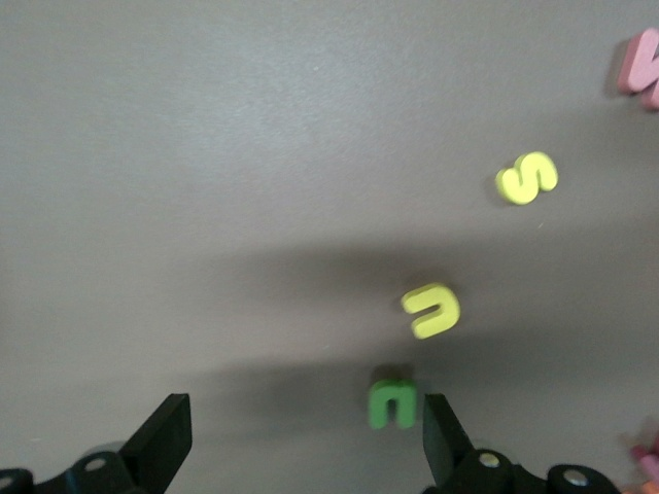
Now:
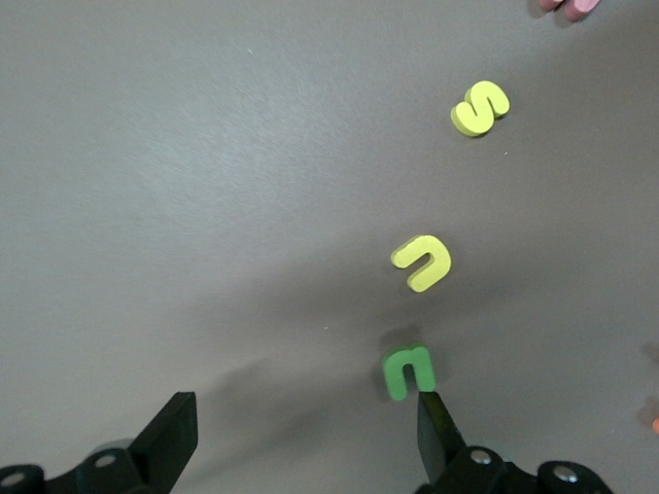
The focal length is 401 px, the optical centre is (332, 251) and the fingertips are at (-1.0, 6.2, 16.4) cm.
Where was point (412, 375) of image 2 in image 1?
[394, 410]
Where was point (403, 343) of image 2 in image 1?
[393, 378]
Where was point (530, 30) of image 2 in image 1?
[599, 109]
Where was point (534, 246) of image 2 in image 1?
[543, 320]
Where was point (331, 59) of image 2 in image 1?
[393, 94]
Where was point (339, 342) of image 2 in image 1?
[336, 362]
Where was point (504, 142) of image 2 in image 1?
[541, 215]
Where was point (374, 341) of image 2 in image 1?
[368, 369]
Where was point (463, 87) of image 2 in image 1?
[517, 152]
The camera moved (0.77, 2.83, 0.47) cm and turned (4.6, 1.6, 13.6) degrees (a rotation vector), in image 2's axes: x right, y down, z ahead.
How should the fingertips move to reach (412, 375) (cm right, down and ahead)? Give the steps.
Match in image 1: (394, 410)
Lens distortion: small
Corrected for the turn = (394, 410) rotated by (-4.6, -1.6, -13.6) degrees = (425, 429)
Disparity in y = 429 - 375 = 54 px
Pixels from centre = 429 - 251 = 178 px
Depth = (focal length * move down - pixels from centre * move ahead) / disparity = (401 * 2.83 - 178 * 0.47) / 54 = (1134.83 - 83.66) / 54 = 1051.17 / 54 = 19.5 cm
Right of the camera = (x - centre x) * depth / focal length = (412 - 332) * 19.5 / 401 = 3.9 cm
Down from the camera = (y - centre y) * depth / focal length = (375 - 251) * 19.5 / 401 = 6.0 cm
From the fingertips = (right, down, depth) - fingertips = (3.9, 6.0, 19.5) - (-1.0, 6.2, 16.4) = (4.9, -0.2, 3.1) cm
Would the fingertips close on that exact spot? no
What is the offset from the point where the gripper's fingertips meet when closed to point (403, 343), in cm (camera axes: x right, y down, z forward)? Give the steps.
Match in image 1: (393, 378)
Lens distortion: small
Corrected for the turn = (393, 378) rotated by (-4.6, -1.6, -13.6) degrees = (416, 396)
Disparity in y = 396 - 343 = 53 px
Pixels from centre = 396 - 251 = 145 px
Depth = (focal length * move down - pixels from centre * move ahead) / disparity = (401 * 2.83 - 145 * 0.47) / 53 = (1134.83 - 68.15) / 53 = 1066.68 / 53 = 20.1 cm
Right of the camera = (x - centre x) * depth / focal length = (403 - 332) * 20.1 / 401 = 3.6 cm
Down from the camera = (y - centre y) * depth / focal length = (343 - 251) * 20.1 / 401 = 4.6 cm
From the fingertips = (right, down, depth) - fingertips = (3.6, 4.6, 20.1) - (-1.0, 6.2, 16.4) = (4.6, -1.6, 3.7) cm
Would the fingertips close on that exact spot? no
